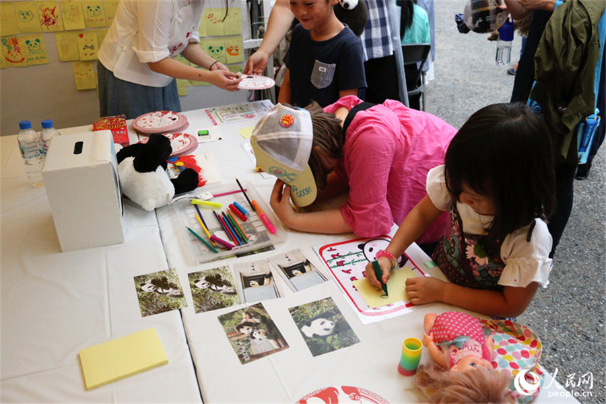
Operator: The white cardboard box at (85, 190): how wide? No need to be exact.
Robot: 0.2 m
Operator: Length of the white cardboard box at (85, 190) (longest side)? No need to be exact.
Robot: 0.3 m
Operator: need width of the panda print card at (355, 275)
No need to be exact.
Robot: 0.2 m
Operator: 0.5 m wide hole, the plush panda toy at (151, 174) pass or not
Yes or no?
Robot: yes
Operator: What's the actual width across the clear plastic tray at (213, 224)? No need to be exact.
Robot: 0.3 m
